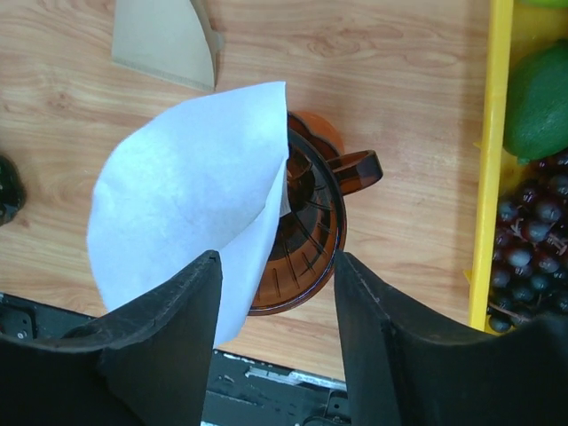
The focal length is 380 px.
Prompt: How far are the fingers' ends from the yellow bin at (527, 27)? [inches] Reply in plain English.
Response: Straight-line range from the fingertips to the yellow bin at (527, 27): 12.1 inches.

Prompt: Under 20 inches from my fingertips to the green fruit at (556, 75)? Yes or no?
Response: yes

